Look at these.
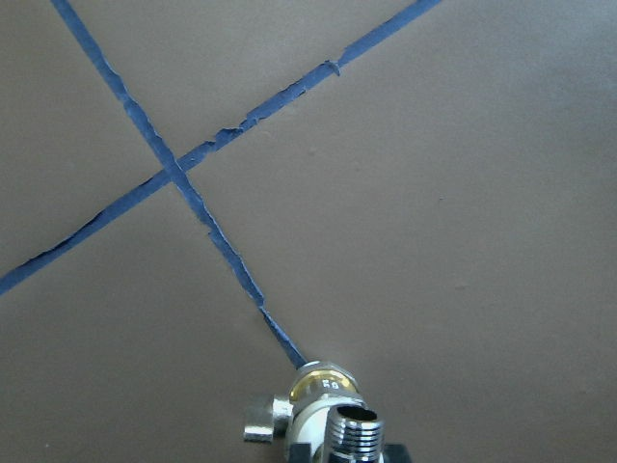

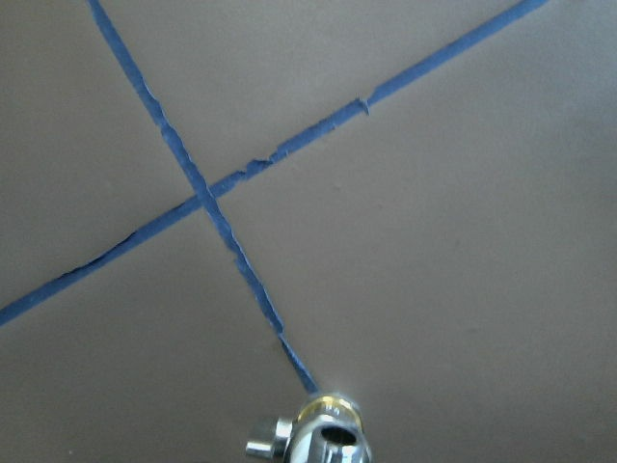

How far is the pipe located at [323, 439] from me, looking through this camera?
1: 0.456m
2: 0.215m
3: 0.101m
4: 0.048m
2: 0.215m
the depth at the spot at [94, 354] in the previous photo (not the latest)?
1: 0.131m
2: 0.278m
2: 0.278m
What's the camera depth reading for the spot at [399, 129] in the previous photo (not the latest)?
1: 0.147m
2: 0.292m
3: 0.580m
2: 0.292m
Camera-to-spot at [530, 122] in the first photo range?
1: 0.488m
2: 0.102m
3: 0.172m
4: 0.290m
4: 0.290m
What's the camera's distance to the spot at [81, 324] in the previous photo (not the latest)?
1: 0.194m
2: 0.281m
2: 0.281m
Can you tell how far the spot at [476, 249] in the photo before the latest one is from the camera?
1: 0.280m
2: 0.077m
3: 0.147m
1: 0.280m
